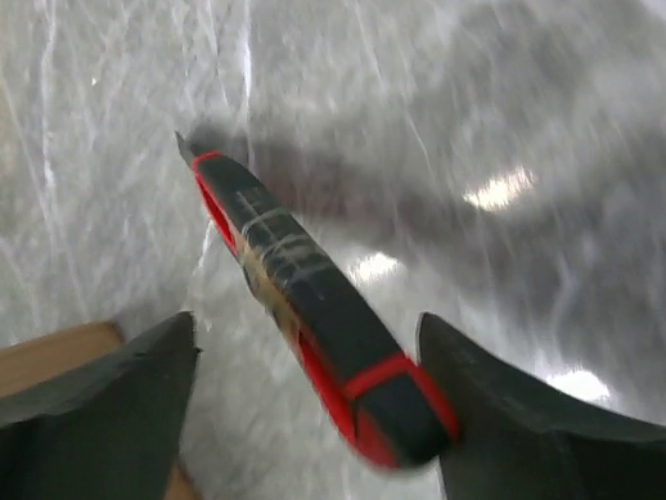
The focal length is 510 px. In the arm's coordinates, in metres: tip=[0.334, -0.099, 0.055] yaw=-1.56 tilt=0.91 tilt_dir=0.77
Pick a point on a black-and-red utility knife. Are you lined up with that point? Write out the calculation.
Black-and-red utility knife: pixel (383, 401)
Where the gripper would land, going straight down: (391, 290)
Offset right in the image ≈ 0.043 m
Offset up in the image ≈ 0.001 m
Image right, in the arm's axes = (cos(yaw), sin(yaw)) = (cos(-1.56), sin(-1.56)) = (0.011, -1.000)
Image up, in the arm's axes = (-sin(yaw), cos(yaw)) = (1.000, 0.011)
Move = offset right × image right + offset up × image up = 0.043 × (0.011, -1.000) + 0.001 × (1.000, 0.011) = (0.001, -0.043) m
New position = tip + move = (0.334, -0.099) + (0.001, -0.043) = (0.335, -0.142) m
Distance to move = √(0.001² + (-0.043)²) = 0.043 m
Lined up (within 0.02 m)? 0.043 ≥ 0.02, so no
